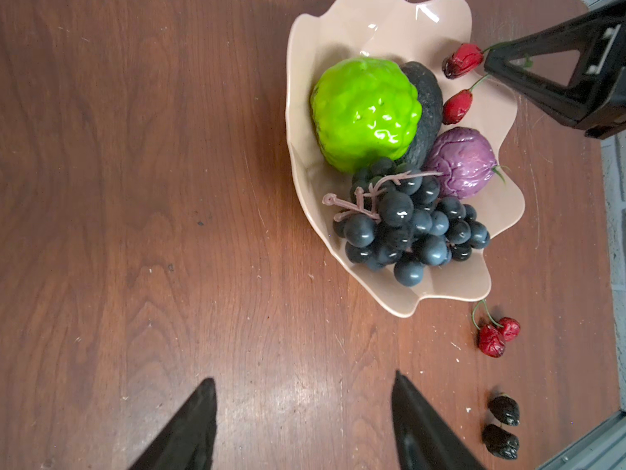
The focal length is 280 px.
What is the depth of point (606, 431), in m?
0.468
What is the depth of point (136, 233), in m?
0.186
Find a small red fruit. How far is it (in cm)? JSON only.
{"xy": [467, 57], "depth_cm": 26.5}
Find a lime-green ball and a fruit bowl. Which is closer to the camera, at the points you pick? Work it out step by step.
Lime-green ball: at (364, 105), depth ≈ 19.2 cm
Fruit bowl: at (372, 24), depth ≈ 24.6 cm
Depths: 19.2 < 24.6
Closer to the camera: lime-green ball
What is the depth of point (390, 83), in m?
0.193
